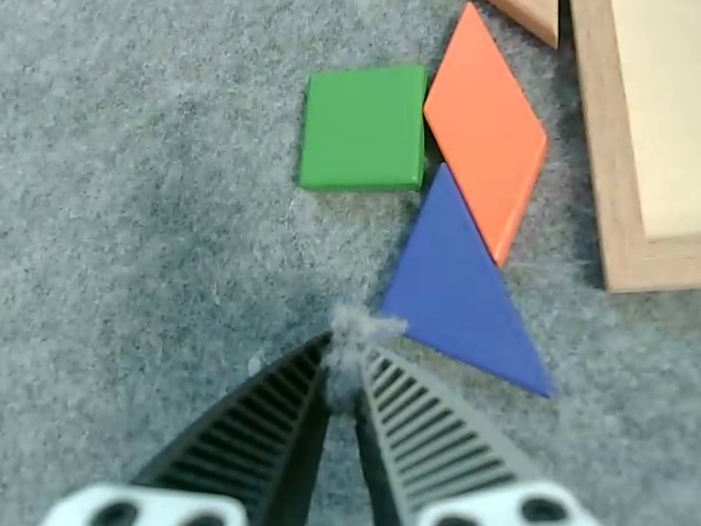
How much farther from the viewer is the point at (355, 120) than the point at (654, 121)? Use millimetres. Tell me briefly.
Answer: Around 21 mm deeper.
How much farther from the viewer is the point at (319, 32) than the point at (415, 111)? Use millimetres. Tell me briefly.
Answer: Around 27 mm deeper.
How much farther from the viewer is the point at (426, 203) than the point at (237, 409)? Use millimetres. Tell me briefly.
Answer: Around 45 mm deeper.
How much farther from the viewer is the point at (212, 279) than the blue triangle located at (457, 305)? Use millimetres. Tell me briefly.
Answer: Around 38 mm deeper.
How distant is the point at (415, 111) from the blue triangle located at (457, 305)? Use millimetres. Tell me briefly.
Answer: Best guess: 55 mm.
